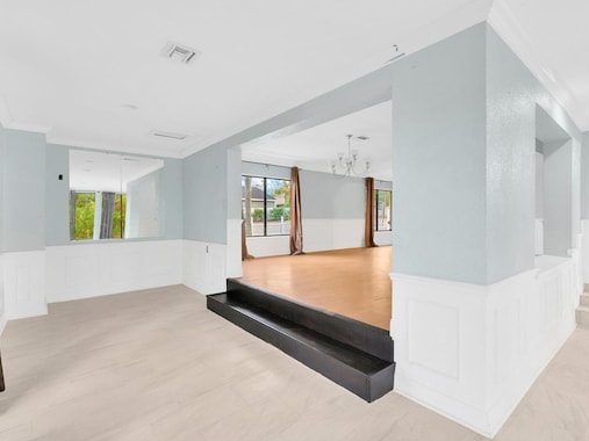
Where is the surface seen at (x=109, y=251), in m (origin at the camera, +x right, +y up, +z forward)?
(-3.15, -0.52, 5.18)

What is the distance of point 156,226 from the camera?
5756 mm

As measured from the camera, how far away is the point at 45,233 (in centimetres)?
457

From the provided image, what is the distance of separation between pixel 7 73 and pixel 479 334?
166 inches

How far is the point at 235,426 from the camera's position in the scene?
77.5 inches

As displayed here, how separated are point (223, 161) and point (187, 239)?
195cm

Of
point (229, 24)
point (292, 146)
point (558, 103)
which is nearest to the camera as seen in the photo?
point (229, 24)

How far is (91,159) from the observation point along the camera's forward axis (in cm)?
505

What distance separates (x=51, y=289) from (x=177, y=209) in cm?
231

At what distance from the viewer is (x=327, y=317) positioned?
299 cm

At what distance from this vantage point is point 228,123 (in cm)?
417

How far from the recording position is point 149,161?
5574mm

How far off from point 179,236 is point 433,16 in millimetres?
5232

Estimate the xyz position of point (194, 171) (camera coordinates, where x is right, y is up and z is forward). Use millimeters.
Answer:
(-1793, 885, 5486)

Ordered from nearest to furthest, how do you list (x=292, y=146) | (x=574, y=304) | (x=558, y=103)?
(x=558, y=103)
(x=574, y=304)
(x=292, y=146)

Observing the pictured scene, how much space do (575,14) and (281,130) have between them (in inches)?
97.4

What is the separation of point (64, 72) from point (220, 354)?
2.90 metres

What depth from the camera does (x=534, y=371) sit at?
263 centimetres

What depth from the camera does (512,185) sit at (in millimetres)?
2236

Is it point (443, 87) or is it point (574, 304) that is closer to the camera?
point (443, 87)

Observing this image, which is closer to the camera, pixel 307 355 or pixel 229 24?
pixel 229 24

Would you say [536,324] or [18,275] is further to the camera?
[18,275]

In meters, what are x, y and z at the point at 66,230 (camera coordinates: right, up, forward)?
(-3.62, -0.15, 4.78)
